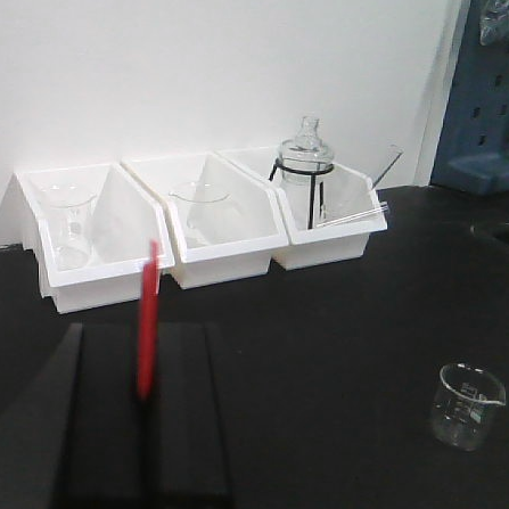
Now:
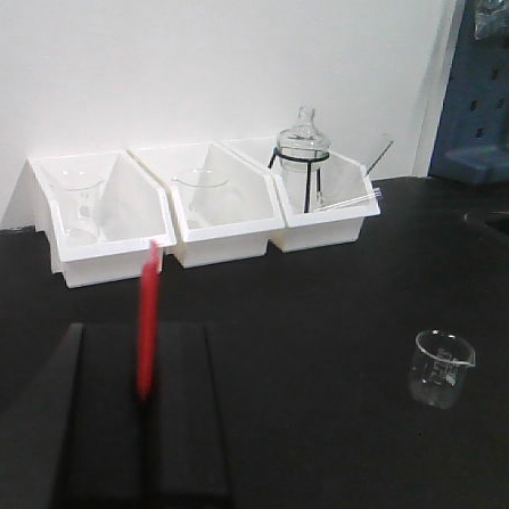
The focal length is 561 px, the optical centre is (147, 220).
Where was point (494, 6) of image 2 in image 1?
[500, 10]
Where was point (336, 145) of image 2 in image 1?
[340, 156]
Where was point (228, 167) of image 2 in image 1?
[226, 180]
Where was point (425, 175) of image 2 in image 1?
[426, 184]
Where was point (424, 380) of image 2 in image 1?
[447, 417]
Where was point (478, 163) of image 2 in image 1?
[482, 172]
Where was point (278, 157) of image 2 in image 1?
[279, 169]
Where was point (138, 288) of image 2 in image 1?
[134, 313]
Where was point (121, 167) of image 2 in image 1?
[114, 181]
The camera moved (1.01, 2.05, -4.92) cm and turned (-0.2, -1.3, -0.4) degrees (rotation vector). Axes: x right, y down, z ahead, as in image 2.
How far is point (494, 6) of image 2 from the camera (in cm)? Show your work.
Same point in image 1: (500, 10)
Lens distortion: small
With the camera's turn undone = (500, 10) rotated by (0.2, 1.3, 0.4) degrees = (520, 7)
Shift in x = 520 - 494 = 26 px
Pixels from centre = 520 - 147 = 373 px
Depth = (focal length × move right - pixels from centre × move ahead) / shift = (561 × 1.01 - 373 × (-4.92)) / 26 = (566.61 - (-1835.16)) / 26 = 2401.77 / 26 = 92.4 cm
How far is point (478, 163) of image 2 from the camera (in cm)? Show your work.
Same point in image 1: (482, 172)
Lens distortion: small
With the camera's turn undone = (482, 172) rotated by (0.2, 1.3, 0.4) degrees = (500, 172)
Shift in x = 500 - 478 = 22 px
Pixels from centre = 500 - 147 = 353 px
Depth = (focal length × move right - pixels from centre × move ahead) / shift = (561 × 1.01 - 353 × (-4.92)) / 22 = (566.61 - (-1736.76)) / 22 = 2303.37 / 22 = 104.7 cm
